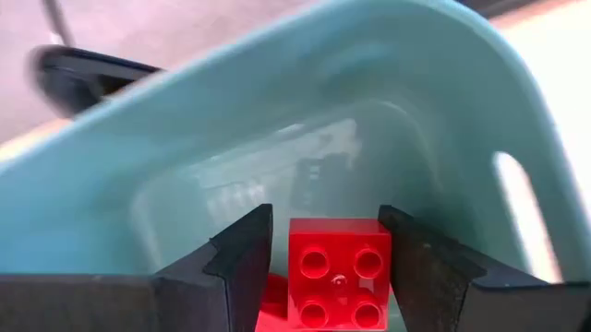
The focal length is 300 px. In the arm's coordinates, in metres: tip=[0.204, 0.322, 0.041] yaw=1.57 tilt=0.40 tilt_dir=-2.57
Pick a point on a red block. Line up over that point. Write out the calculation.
Red block: pixel (339, 271)
Where the gripper would land: (325, 221)
Offset right in the picture ~ 0.006 m
Offset up in the picture ~ -0.012 m
Picture right, in the arm's axes = (cos(yaw), sin(yaw)) = (cos(1.57), sin(1.57)) = (0.001, 1.000)
Picture up, in the arm's axes = (-sin(yaw), cos(yaw)) = (-1.000, 0.001)
Move = offset right * picture right + offset up * picture up = 0.006 * (0.001, 1.000) + (-0.012) * (-1.000, 0.001) = (0.012, 0.006) m
New position = tip + move = (0.204, 0.322) + (0.012, 0.006) = (0.216, 0.328) m
Length of the move = sqrt(0.012**2 + 0.006**2) = 0.013 m
Lined up before the move (within 0.02 m)? 0.013 < 0.02, so yes
